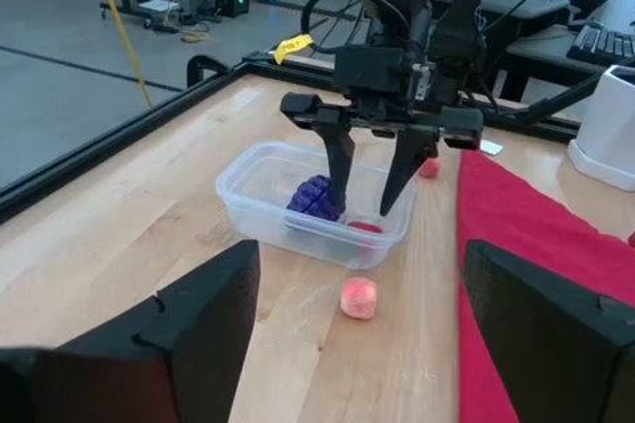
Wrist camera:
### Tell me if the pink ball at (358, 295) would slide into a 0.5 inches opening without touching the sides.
No

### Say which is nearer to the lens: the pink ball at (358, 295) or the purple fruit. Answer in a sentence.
The pink ball is closer to the camera.

